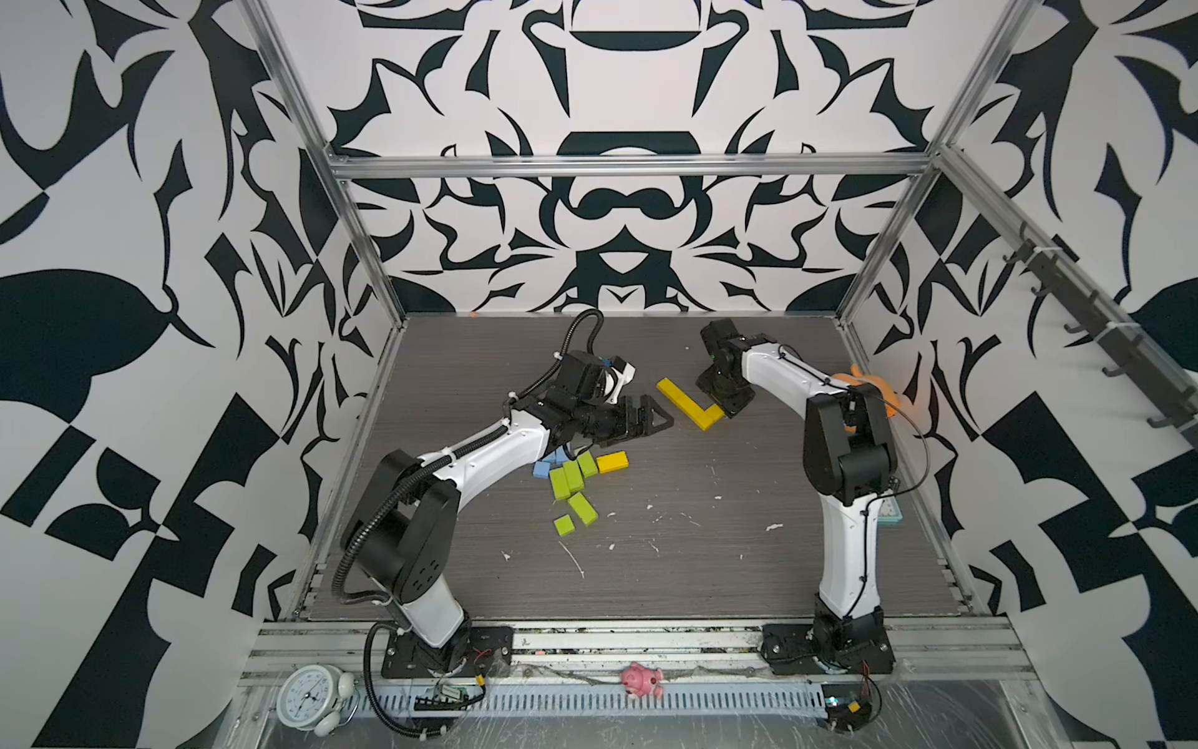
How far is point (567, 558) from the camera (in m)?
0.854
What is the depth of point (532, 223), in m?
1.066
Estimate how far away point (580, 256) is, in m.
1.139
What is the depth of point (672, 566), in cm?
85.0
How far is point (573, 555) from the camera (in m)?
0.857
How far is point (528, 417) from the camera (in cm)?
63.4
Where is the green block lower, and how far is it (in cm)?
(578, 503), 90.2 cm
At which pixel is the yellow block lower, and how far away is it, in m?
(606, 464), 0.957 m
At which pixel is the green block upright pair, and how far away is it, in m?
(565, 480), 0.931 m
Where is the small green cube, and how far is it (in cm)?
(563, 523), 88.0 cm
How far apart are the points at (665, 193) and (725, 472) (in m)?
0.599
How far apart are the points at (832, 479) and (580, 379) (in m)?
0.350
